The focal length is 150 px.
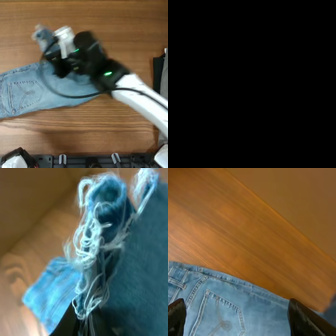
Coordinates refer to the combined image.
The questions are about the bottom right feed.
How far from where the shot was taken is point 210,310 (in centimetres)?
40.2

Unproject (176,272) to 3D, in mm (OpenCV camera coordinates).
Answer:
(-206, 55, 394)

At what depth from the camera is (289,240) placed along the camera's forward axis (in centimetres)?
62.7

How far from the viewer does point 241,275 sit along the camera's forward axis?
480mm

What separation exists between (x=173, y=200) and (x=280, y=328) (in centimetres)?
52.4

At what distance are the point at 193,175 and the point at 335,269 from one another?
2.273 ft

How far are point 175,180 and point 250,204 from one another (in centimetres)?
28.4

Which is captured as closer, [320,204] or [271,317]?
[271,317]

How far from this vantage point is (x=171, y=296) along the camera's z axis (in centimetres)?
36.9

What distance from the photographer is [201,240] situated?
0.459 meters

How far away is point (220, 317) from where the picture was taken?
40.7 centimetres

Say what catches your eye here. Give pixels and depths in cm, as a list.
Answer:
- pocket (224, 312): 41.6 cm

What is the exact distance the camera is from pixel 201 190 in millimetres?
524

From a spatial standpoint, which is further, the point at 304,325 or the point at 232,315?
the point at 232,315

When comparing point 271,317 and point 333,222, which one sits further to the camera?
point 333,222

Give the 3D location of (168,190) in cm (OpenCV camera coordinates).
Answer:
(-27.2, -20.1, 46.6)

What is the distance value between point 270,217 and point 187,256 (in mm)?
368

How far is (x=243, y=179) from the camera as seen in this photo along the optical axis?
60.1cm
